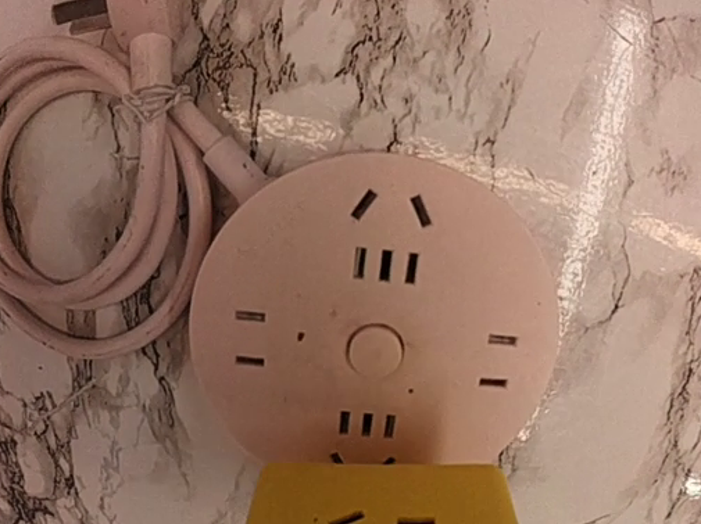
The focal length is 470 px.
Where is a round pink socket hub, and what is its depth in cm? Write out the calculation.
Pixel: (375, 319)
Edge pixels: (192, 308), (555, 308)
Size in the image = 555 - 192 = 363 px
Physical size ≈ 9.6 cm
Distance = focal length * physical size / size in the image = 470 * 9.6 / 363 = 12.4 cm
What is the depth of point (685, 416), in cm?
16.6
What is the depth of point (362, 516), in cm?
9.2
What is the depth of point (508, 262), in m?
0.11
